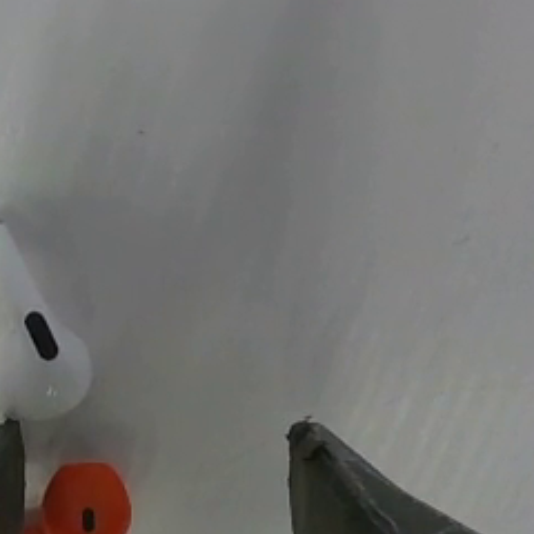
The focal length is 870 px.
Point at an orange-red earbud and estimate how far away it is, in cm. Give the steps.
Location: (85, 499)
Edge pixels: (43, 511), (130, 511)
Size in the image = 130 - 43 = 87 px
Physical size ≈ 1.5 cm
Distance = focal length × physical size / size in the image = 870 × 1.5 / 87 = 15.0 cm
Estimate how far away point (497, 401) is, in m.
0.163
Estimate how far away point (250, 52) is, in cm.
13.8
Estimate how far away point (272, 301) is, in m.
0.151
